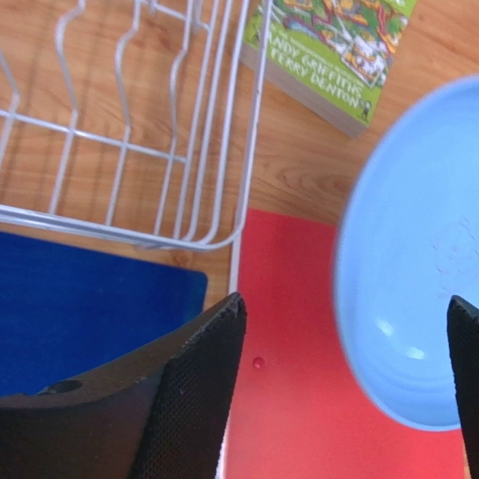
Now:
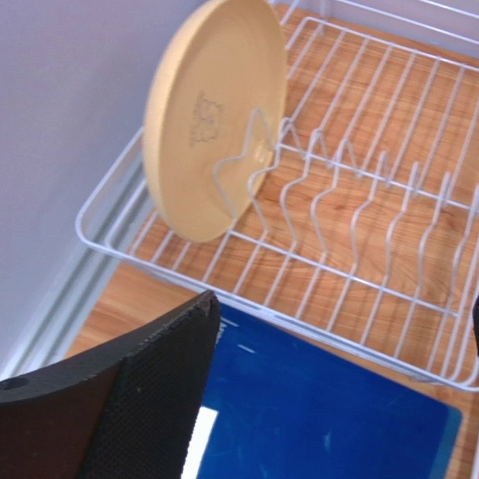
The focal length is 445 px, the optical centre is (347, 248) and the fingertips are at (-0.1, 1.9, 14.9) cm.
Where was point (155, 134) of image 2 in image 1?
out of view
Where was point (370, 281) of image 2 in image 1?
[52, 123]
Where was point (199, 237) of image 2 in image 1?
out of view
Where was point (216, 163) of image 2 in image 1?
out of view
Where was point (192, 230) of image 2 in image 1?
out of view
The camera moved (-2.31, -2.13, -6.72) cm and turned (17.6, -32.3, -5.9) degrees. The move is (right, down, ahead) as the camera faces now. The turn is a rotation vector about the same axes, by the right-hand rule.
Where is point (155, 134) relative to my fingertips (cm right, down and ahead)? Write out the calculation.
Same point in image 1: out of view, so can't triangulate
Depth by eye ~ 27.1 cm
Right of the camera = (x - centre x) * depth / focal length = (155 - 347) * 27.1 / 445 = -11.7 cm
Down from the camera = (y - centre y) * depth / focal length = (134 - 248) * 27.1 / 445 = -6.9 cm
From the fingertips = (right, down, depth) - fingertips = (-11.7, -6.9, 27.1) - (-0.1, 1.9, 14.9) = (-11.6, -8.8, 12.2) cm
If I closed now, would that point be between the fingertips? no
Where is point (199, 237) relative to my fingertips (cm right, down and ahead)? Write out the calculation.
Same point in image 1: out of view, so can't triangulate
Depth by eye ~ 36.9 cm
Right of the camera = (x - centre x) * depth / focal length = (199 - 347) * 36.9 / 445 = -12.3 cm
Down from the camera = (y - centre y) * depth / focal length = (237 - 248) * 36.9 / 445 = -0.9 cm
From the fingertips = (right, down, depth) - fingertips = (-12.3, -0.9, 36.9) - (-0.1, 1.9, 14.9) = (-12.2, -2.8, 22.0) cm
If I closed now, would that point be between the fingertips? no
